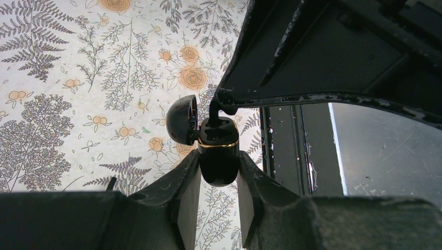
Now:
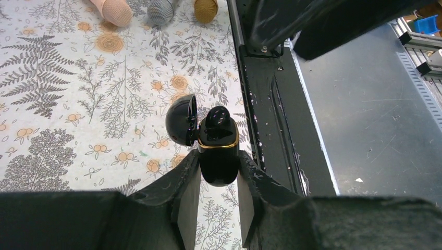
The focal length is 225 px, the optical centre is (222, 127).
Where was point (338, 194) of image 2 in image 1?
[345, 190]
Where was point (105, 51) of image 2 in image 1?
[109, 10]
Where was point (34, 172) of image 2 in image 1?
[27, 140]
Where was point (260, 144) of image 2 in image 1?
[271, 131]
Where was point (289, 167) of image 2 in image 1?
[298, 158]
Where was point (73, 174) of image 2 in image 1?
[70, 146]
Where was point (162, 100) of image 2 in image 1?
[170, 73]
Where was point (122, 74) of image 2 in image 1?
[128, 38]
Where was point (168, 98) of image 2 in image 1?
[176, 71]
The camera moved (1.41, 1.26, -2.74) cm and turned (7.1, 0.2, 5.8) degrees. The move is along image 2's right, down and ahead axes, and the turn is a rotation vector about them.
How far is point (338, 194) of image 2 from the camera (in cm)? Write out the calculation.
Same point in image 1: (345, 190)
Lens distortion: small
Without the rotation = (345, 190) rotated by (-7.1, -0.2, -5.8) degrees = (356, 208)
Parallax in x = 356 − 338 = 18 px
Pixels from centre = 356 − 222 = 134 px
Depth = (focal length × move right − pixels from centre × move ahead) / parallax = (225 × 1.41 − 134 × (-2.74)) / 18 = (317.25 − (-367.16)) / 18 = 684.41 / 18 = 38.0 cm
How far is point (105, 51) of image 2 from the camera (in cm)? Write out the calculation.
Same point in image 1: (109, 10)
Lens distortion: small
Without the rotation = (109, 10) rotated by (-7.1, -0.2, -5.8) degrees = (104, 54)
Parallax in y = 54 − 51 = 3 px, too small to triangulate
Depth by eye ≈ 38.2 cm
